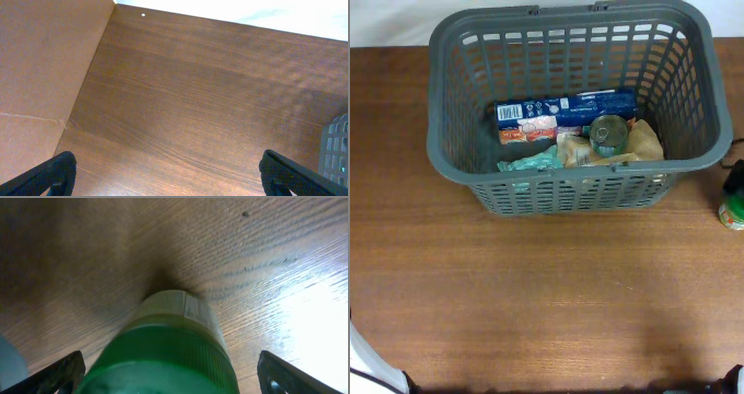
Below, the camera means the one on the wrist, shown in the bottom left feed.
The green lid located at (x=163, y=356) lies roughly 0.04 m from the fingertips.
